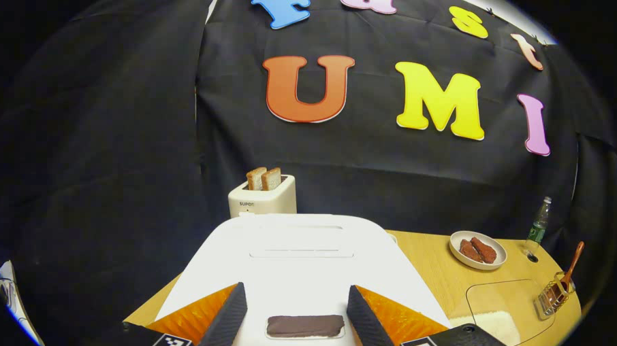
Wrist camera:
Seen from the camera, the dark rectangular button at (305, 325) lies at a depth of 11.4 cm.
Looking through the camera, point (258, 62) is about 70.1 cm away.
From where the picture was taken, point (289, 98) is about 71.2 cm away.
